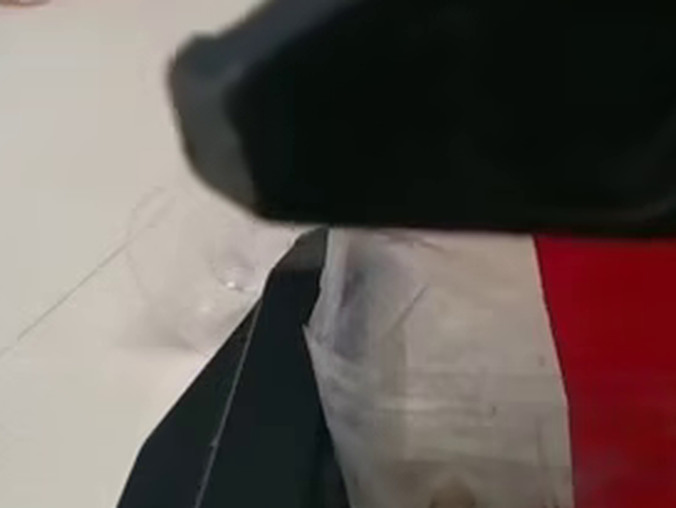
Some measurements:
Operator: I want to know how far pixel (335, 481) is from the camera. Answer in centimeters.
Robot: 6.3 centimeters
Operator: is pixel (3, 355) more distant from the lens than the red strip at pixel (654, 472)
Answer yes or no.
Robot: Yes
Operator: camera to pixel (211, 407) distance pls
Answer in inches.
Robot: 2.7 inches
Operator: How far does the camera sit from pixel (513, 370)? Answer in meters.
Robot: 0.059 meters
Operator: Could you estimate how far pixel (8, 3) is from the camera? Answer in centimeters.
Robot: 61.4 centimeters
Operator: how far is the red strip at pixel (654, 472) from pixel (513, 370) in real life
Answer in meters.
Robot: 0.010 meters
